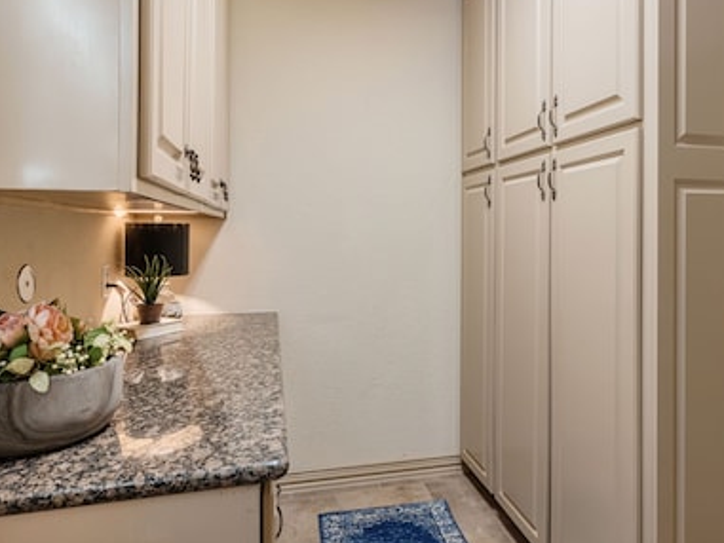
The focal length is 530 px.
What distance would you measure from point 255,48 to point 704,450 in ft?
7.46

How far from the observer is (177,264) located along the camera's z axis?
218 centimetres

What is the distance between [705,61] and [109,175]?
1.33 meters

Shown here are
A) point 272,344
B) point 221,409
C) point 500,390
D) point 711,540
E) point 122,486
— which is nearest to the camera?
point 122,486

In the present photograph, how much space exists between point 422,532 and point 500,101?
1746mm

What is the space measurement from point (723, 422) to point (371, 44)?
2065 millimetres

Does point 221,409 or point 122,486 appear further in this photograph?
point 221,409

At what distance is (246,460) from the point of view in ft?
2.74

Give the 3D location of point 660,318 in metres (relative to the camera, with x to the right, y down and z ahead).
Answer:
(0.73, 0.11, 1.23)

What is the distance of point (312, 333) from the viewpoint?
2.53 m

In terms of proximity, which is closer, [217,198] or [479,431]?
[217,198]

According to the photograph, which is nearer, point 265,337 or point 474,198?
point 265,337

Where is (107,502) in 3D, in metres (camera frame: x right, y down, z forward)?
(-0.33, 0.30, 0.77)

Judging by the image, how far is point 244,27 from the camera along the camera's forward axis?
237 cm

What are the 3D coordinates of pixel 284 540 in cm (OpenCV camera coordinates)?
(-28, 103, 219)

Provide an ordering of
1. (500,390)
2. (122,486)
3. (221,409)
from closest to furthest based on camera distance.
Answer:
(122,486), (221,409), (500,390)

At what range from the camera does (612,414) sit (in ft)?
4.66

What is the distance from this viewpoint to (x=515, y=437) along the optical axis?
79.9 inches

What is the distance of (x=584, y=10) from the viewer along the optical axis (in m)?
1.44

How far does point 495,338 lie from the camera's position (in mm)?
2212

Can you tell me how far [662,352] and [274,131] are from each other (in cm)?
185

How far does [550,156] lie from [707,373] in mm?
793

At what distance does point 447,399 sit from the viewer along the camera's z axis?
8.66 ft
